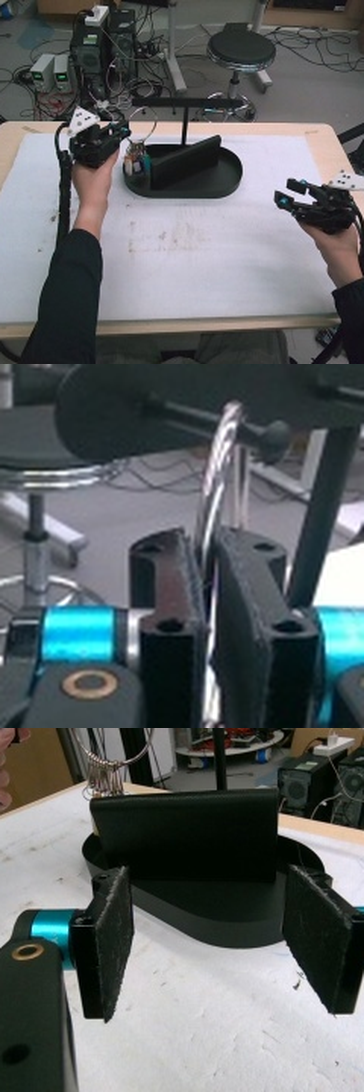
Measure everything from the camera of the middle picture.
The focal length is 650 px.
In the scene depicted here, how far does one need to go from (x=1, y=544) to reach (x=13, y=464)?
2.962ft

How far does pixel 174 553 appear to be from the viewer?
105mm

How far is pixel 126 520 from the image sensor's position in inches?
79.95

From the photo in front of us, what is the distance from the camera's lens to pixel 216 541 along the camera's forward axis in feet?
0.37

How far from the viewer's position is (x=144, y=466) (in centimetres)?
247.8

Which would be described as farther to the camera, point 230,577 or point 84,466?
point 84,466

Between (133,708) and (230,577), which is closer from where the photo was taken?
(133,708)

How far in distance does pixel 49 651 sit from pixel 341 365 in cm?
15.0

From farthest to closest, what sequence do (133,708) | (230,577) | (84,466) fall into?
(84,466) → (230,577) → (133,708)

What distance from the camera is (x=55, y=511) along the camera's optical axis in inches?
79.99

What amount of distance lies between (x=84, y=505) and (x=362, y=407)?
1.95m

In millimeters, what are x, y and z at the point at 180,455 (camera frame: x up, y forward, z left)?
(363, 2632, 10)

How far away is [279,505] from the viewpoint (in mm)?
2316

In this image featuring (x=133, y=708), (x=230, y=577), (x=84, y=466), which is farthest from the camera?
(x=84, y=466)

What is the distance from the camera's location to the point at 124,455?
0.528 ft

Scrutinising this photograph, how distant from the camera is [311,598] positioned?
0.856ft

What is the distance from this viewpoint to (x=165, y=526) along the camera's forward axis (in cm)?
203.2

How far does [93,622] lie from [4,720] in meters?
0.02

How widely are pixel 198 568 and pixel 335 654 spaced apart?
2.9cm

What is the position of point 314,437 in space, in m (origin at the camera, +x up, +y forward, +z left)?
(0.361, 2.213, -0.439)

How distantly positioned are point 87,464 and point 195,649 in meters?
0.96

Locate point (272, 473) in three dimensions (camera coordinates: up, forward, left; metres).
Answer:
(0.273, 2.486, -0.339)
